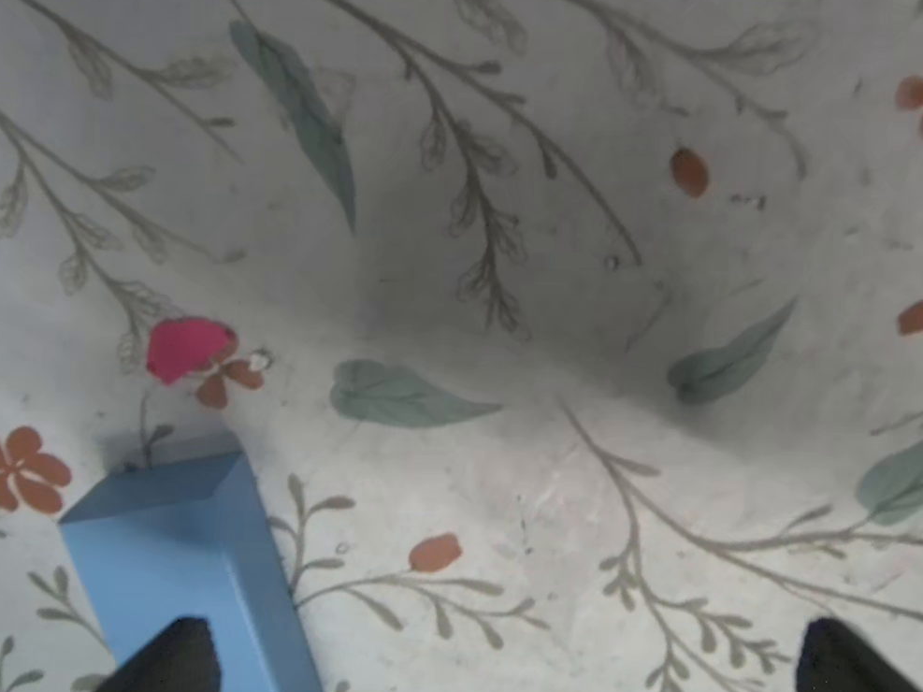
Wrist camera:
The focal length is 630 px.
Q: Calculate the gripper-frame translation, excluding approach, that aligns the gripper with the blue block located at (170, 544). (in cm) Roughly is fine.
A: Left: 6 cm; up: 0 cm
